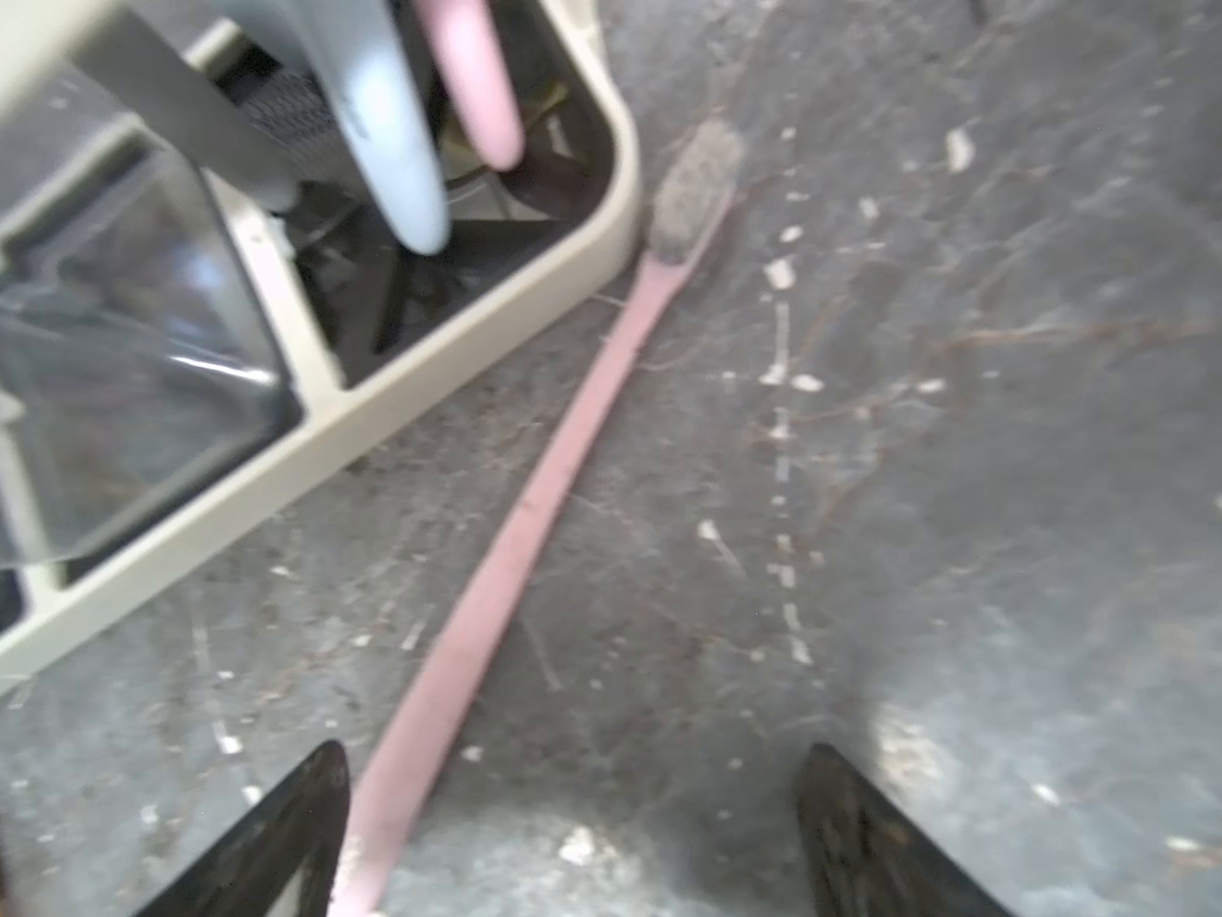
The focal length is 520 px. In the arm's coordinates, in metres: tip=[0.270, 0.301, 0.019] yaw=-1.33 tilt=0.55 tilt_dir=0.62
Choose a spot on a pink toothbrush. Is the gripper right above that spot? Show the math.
Pink toothbrush: pixel (494, 138)
Where the gripper would land: (597, 740)
Offset right in the picture ≈ -0.014 m
Offset up in the picture ≈ 0.102 m
Picture right, in the arm's axes = (cos(yaw), sin(yaw)) = (cos(-1.33), sin(-1.33)) = (0.238, -0.971)
Picture up, in the arm's axes = (-sin(yaw), cos(yaw)) = (0.971, 0.238)
Move = offset right × picture right + offset up × picture up = -0.014 × (0.238, -0.971) + 0.102 × (0.971, 0.238) = (0.096, 0.038) m
Goal = tip + move = (0.270, 0.301) + (0.096, 0.038) = (0.366, 0.339) m
Distance to move = √(0.096² + 0.038²) = 0.103 m
Lined up (within 0.02 m)? 0.103 ≥ 0.02, so no
